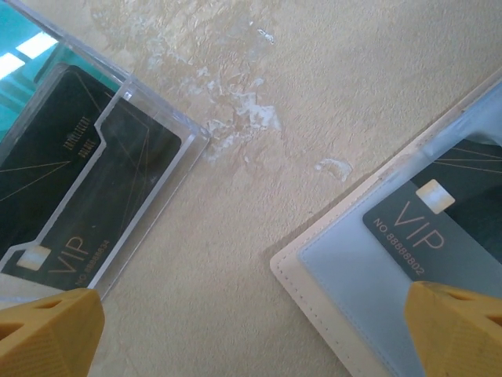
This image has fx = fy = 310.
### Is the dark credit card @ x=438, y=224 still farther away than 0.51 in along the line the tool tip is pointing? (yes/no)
Yes.

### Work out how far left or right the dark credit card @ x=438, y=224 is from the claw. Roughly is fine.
Right: 3 in.

